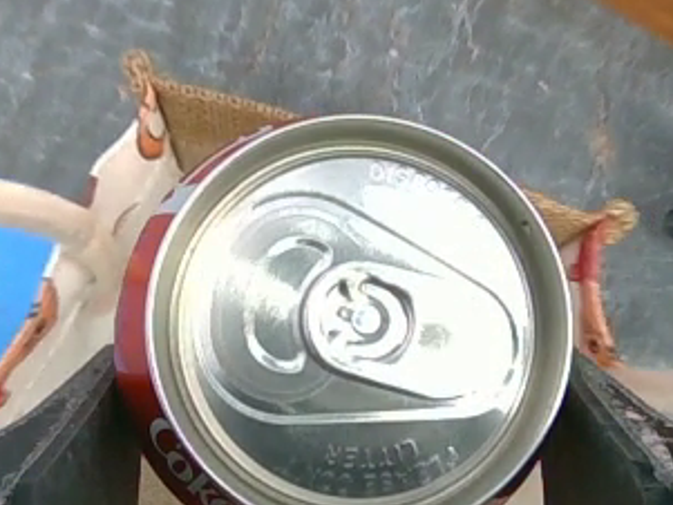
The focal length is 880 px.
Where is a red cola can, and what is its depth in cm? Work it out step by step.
Pixel: (343, 347)
Opposite edges: (117, 342), (571, 342)
Apparent size = 571 − 117 = 454 px
Real size ≈ 6.0 cm
Depth = focal length × real size / apparent size = 880 × 6.0 / 454 = 11.6 cm
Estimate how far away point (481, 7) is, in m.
0.415
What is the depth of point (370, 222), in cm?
11.6
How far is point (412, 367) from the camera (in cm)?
11.3
